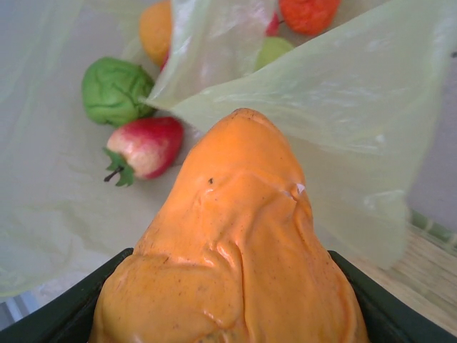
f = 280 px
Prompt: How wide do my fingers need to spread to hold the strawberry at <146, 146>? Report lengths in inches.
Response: I'd say 2.6 in.

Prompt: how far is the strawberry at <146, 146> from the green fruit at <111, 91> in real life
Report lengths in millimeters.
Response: It comes to 67 mm.

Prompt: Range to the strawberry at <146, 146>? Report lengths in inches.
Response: Maybe 9.6 in.

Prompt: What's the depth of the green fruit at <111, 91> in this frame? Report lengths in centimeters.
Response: Its depth is about 26.1 cm.

